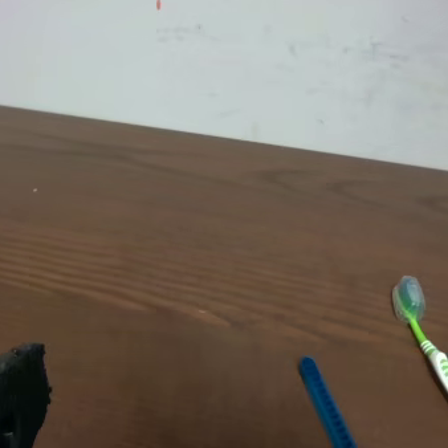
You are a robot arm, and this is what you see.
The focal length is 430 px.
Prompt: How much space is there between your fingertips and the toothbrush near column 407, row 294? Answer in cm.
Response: about 28.2 centimeters

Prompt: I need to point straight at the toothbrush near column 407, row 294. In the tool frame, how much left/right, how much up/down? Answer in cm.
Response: right by 13.1 centimeters, down by 13.9 centimeters

